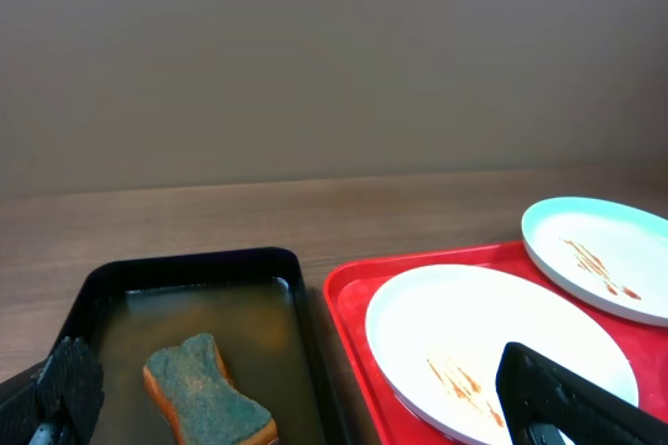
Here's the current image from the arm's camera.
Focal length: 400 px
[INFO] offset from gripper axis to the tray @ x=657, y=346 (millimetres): right by 290 / down by 158
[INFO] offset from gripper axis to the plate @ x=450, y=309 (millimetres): right by 135 / down by 151
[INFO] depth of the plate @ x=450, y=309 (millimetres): 353
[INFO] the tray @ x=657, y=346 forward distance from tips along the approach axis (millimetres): 174
